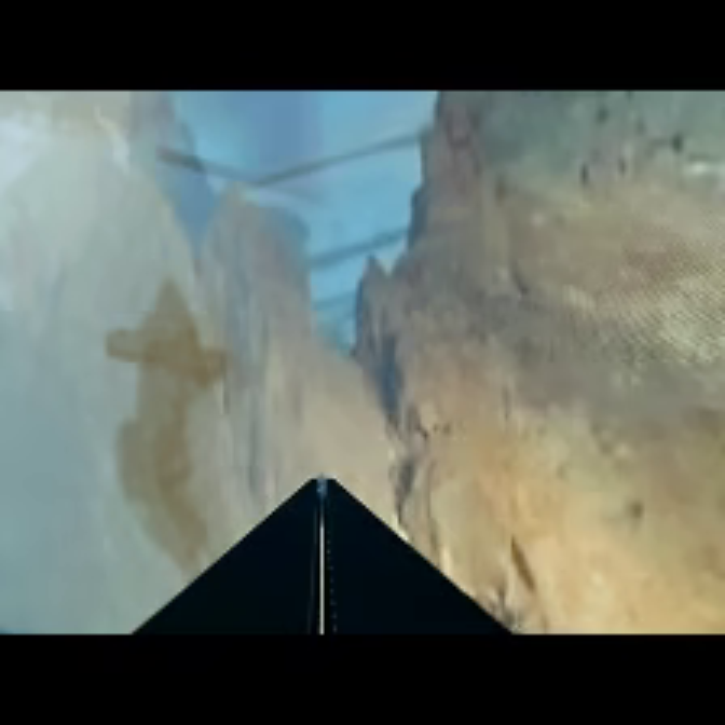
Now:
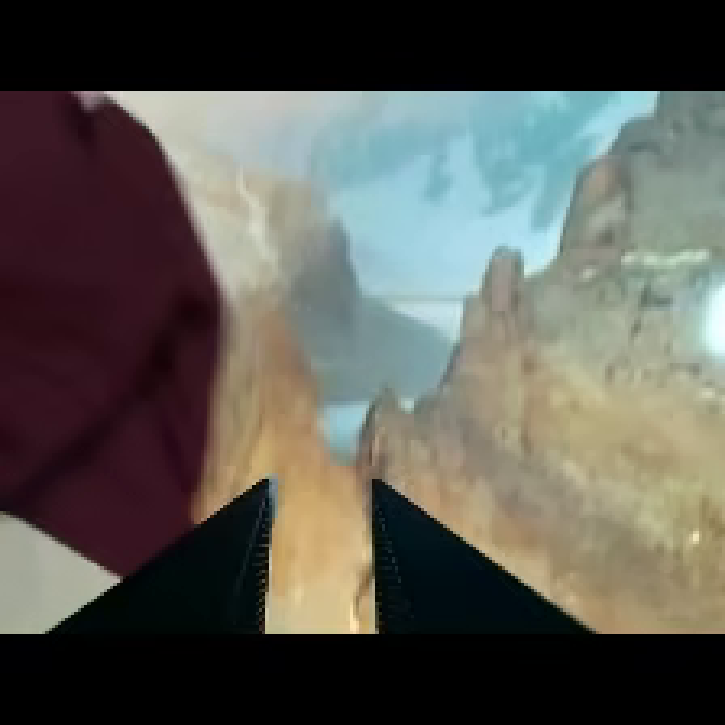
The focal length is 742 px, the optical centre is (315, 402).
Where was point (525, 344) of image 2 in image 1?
[494, 169]
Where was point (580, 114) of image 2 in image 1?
out of view
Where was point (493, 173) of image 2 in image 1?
out of view
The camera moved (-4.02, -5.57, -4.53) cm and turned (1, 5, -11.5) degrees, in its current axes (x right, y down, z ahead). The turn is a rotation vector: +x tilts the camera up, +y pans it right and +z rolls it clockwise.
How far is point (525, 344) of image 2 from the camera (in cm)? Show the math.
In image 1: (494, 169)
Lens distortion: small
With the camera's turn undone = (494, 169) rotated by (-1, -5, 11.5) degrees = (467, 220)
Parallax in y = 220 - 344 = -124 px
Pixels from centre = 220 - 402 = -182 px
Depth = (focal length * move down - pixels from centre * move ahead) / parallax = (742 * (-5.57) - (-182) * (-4.53)) / (-124) = (-4132.94 - 824.46) / (-124) = -4957.4 / (-124) = 40.0 cm
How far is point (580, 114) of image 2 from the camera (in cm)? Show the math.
In image 1: out of view, so can't triangulate
Depth by eye ~ 39.6 cm
